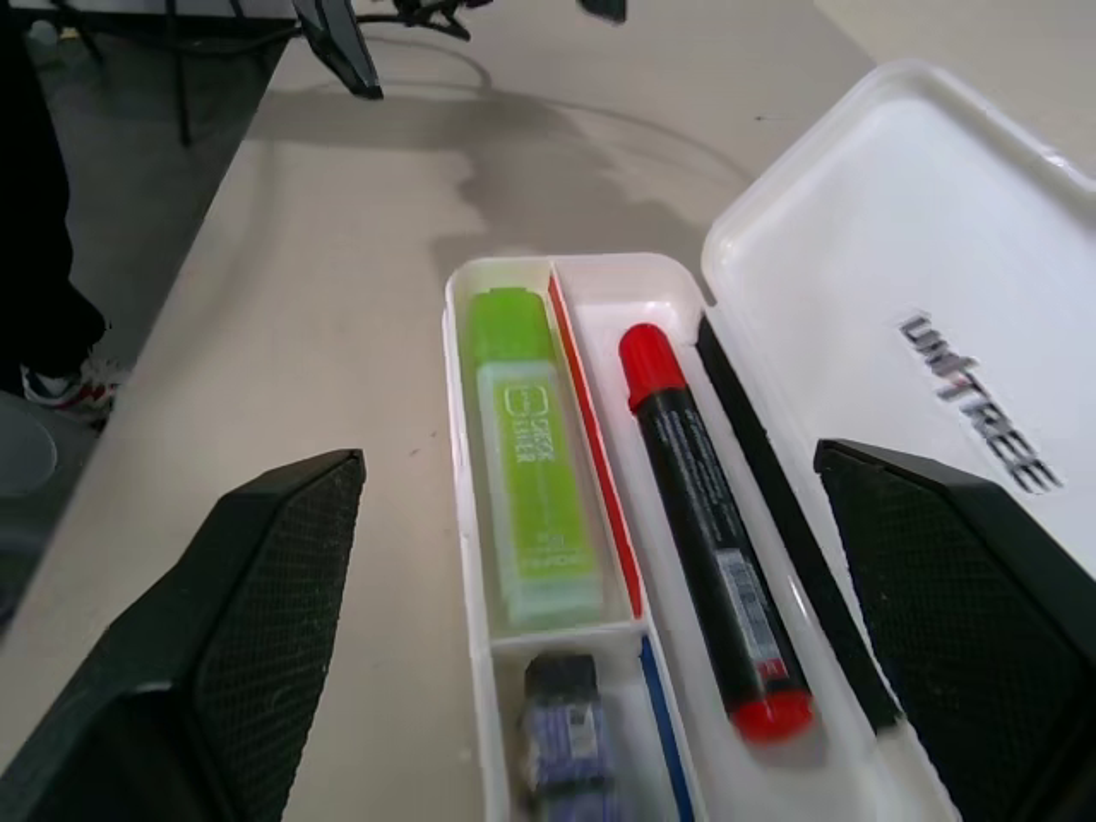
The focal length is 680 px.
[request] If I tell someone standing where the camera is to look right of the red marker @ (x=702, y=523) to find the lime-green marker @ (x=536, y=454), is that correct advice?
[reply] no
[request] If I put my fingers on the right side of the red marker @ (x=702, y=523), from the camera's view, are they between the red marker @ (x=702, y=523) and the lime-green marker @ (x=536, y=454)?
[reply] no
